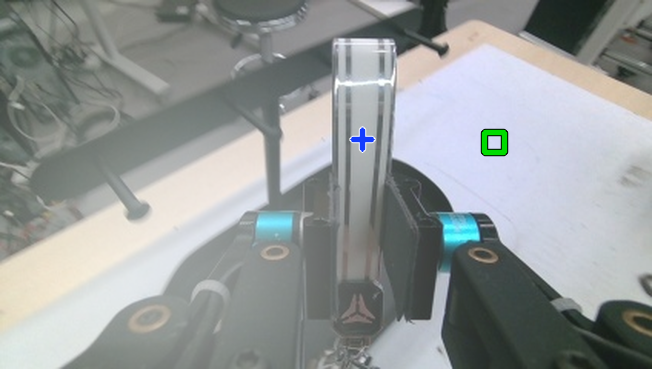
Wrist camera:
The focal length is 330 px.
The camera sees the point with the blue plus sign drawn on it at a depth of 3.5 in.
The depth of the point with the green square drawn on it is 17.1 in.
